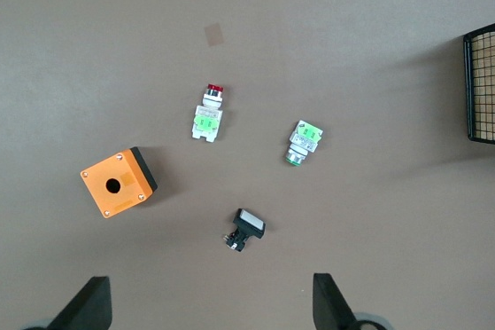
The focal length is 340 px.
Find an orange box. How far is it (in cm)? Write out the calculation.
Location: (119, 182)
Edge pixels: (92, 196), (147, 168)
Apparent span = √((147 - 92)² + (196 - 168)²) = 62 px
True span ≈ 8.8 cm
Depth = focal length × true span / apparent span = 340 × 8.8 / 62 = 48.3 cm
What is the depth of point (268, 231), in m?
0.557
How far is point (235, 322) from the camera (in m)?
0.588
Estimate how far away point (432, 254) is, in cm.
55.3
